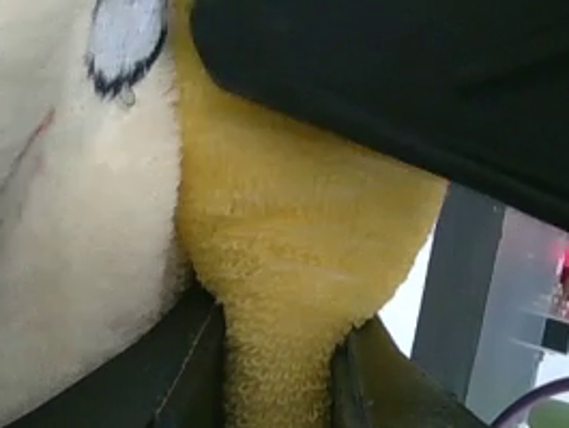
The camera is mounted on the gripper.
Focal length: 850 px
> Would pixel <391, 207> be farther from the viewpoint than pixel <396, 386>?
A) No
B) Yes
B
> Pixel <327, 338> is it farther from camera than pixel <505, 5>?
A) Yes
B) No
A
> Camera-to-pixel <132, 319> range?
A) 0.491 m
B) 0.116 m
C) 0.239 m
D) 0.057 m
B
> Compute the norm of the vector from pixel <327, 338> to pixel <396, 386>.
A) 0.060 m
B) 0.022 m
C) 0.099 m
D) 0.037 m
B
